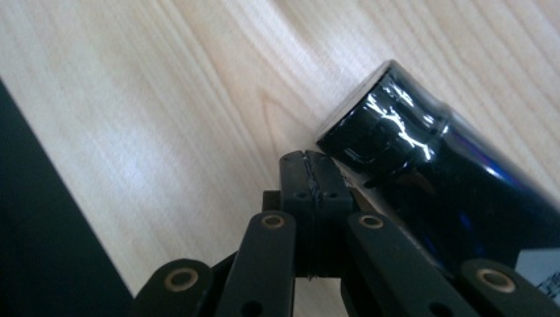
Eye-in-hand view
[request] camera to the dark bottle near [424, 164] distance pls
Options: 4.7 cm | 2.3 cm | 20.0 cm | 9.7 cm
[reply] 9.7 cm
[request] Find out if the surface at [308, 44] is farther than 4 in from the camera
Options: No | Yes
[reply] Yes
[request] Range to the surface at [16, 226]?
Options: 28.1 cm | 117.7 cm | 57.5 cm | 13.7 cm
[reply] 13.7 cm
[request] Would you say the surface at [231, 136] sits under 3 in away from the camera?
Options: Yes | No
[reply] No
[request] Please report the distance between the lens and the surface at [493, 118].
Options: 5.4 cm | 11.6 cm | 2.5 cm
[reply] 11.6 cm
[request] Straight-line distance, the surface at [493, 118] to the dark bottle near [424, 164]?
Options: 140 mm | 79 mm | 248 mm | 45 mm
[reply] 45 mm
